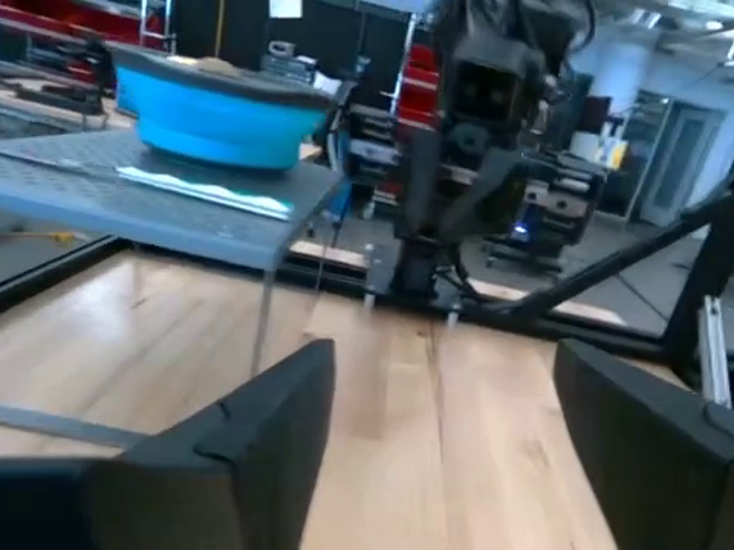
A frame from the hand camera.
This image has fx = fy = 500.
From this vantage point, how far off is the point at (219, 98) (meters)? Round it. 0.39
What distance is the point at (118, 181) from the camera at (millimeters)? 342
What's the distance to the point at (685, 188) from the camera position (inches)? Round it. 157
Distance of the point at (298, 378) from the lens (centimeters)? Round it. 8
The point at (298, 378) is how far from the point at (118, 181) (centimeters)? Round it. 31
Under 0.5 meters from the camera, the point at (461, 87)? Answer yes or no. yes
